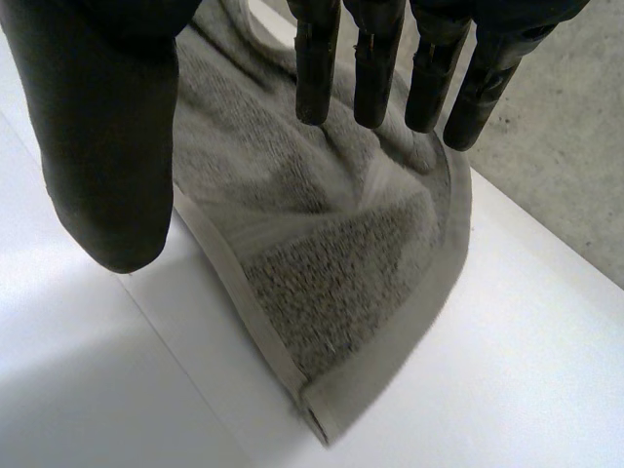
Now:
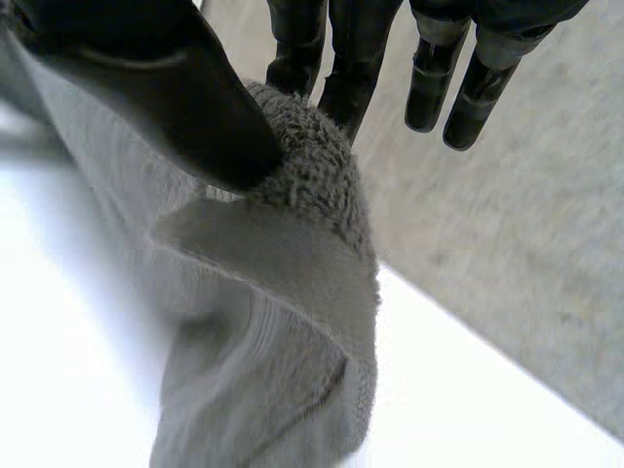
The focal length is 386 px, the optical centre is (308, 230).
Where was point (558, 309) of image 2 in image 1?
out of view
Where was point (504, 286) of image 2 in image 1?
[570, 147]
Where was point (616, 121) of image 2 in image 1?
out of view
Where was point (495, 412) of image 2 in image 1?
[546, 284]
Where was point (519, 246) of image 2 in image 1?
[606, 93]
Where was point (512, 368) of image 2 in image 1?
[557, 246]
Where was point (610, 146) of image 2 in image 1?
out of view
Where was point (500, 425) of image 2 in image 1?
[553, 297]
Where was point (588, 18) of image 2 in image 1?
out of view
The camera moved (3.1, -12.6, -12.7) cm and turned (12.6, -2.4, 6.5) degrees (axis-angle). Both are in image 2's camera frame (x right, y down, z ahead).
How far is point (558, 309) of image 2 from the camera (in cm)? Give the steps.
Match in image 1: out of view, so can't triangulate
Depth by eye: about 57.2 cm
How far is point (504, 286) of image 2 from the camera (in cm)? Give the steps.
Match in image 1: (570, 147)
Lens distortion: small
Corrected for the turn = (570, 147) rotated by (-12.6, 2.4, -6.5) degrees = (579, 202)
Disparity in y = 202 - 286 = -84 px
Pixels from centre = 202 - 230 = -28 px
Depth = (focal length * move down - pixels from centre * move ahead) / disparity = (386 * (-12.6) - (-28) * (-12.7)) / (-84) = (-4863.6 - 355.6) / (-84) = -5219.2 / (-84) = 62.1 cm
